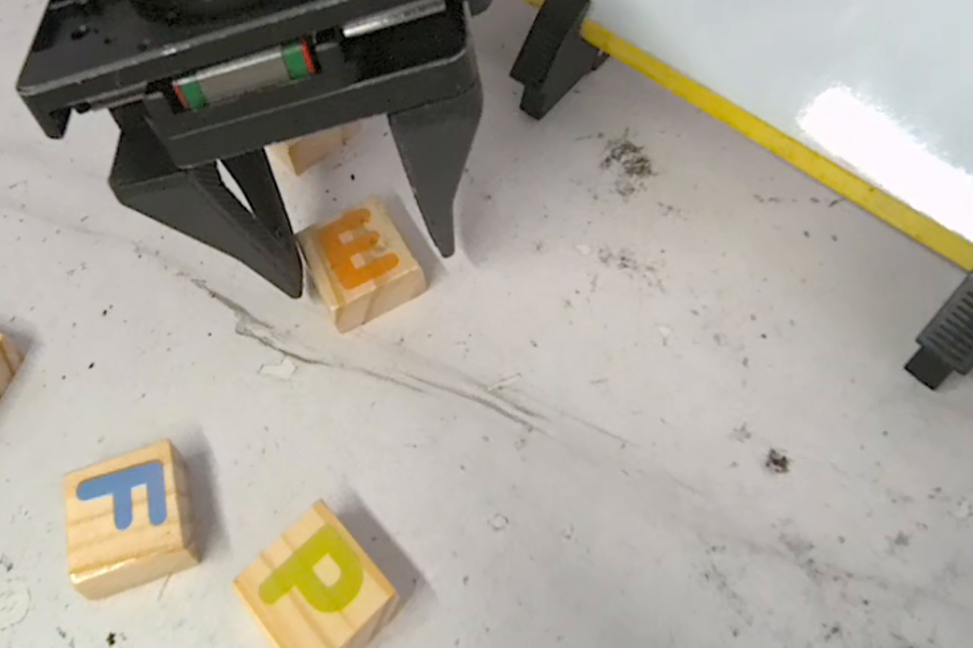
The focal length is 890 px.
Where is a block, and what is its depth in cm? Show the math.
Position in the image: (315, 594)
Edges: (269, 636), (365, 556)
Size in the image = sqrt((365 - 269)^2 + (636 - 556)^2) = 125 px
Physical size: about 2.9 cm
Distance from the camera = focal length * physical size / size in the image = 890 * 2.9 / 125 = 20.6 cm
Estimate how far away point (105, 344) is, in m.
0.280
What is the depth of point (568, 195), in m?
0.286
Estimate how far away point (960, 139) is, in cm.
22.5
